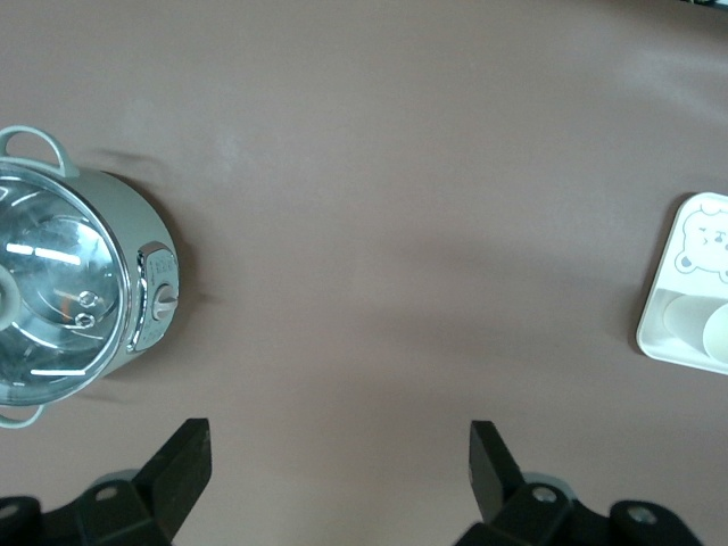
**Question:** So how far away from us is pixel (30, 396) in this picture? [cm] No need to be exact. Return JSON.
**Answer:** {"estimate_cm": 45}

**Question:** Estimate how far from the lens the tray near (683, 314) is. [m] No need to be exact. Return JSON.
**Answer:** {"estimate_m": 0.54}

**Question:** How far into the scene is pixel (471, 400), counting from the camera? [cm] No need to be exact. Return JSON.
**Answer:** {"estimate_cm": 60}

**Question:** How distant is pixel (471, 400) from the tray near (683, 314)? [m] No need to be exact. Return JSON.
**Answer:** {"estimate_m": 0.28}

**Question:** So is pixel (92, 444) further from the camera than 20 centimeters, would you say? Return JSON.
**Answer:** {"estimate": true}

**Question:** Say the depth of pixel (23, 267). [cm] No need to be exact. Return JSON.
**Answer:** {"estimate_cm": 49}

